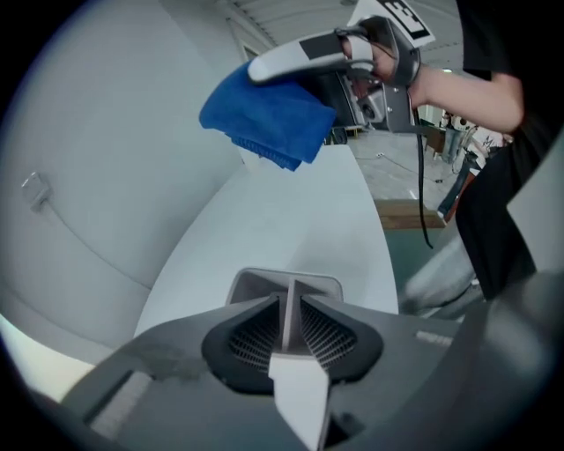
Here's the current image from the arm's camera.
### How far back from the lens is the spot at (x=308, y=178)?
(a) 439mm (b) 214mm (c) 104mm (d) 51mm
(a)

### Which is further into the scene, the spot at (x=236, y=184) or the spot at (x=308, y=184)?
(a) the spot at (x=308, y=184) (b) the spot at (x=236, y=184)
(b)

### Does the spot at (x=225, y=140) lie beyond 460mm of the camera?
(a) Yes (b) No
(a)

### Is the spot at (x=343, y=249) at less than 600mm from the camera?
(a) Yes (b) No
(a)

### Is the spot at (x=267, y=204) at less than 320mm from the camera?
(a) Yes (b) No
(b)

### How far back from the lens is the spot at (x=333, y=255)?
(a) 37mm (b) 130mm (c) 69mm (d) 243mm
(d)

